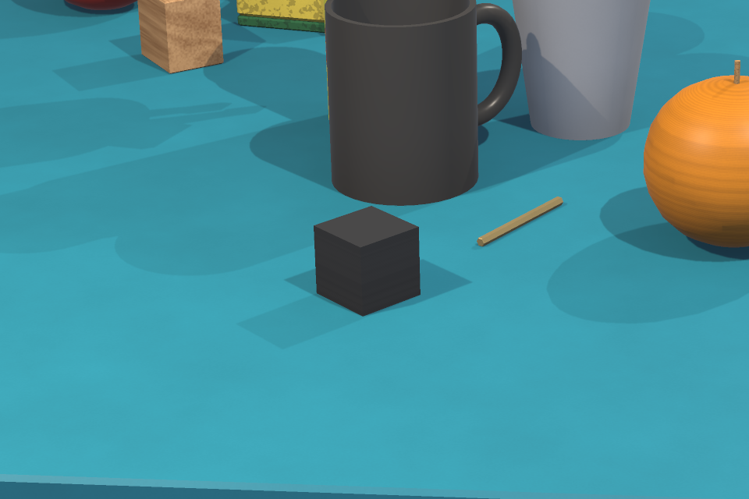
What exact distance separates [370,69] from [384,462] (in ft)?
0.842

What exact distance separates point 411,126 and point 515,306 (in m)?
0.127

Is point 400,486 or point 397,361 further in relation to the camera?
point 397,361

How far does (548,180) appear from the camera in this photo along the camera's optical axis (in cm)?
105.8

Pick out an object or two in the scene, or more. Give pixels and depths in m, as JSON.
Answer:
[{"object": "cube", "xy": [367, 260], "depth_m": 0.918}]

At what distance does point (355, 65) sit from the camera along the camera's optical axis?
39.95 inches

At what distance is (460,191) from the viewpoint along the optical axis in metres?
1.044

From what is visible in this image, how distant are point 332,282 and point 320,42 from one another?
0.350 meters

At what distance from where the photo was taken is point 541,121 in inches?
43.75

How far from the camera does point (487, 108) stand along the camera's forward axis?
1.080 metres

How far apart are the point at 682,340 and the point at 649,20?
0.420 meters

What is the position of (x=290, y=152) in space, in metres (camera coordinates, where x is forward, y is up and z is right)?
(1.103, 0.048, -0.042)

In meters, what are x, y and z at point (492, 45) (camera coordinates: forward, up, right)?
(1.246, 0.115, 0.067)

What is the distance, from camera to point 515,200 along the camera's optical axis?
1.036 m

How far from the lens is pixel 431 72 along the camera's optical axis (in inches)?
39.81

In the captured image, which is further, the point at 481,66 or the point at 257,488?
the point at 481,66

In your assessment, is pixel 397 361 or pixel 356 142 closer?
pixel 397 361

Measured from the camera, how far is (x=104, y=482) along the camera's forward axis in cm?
80.7
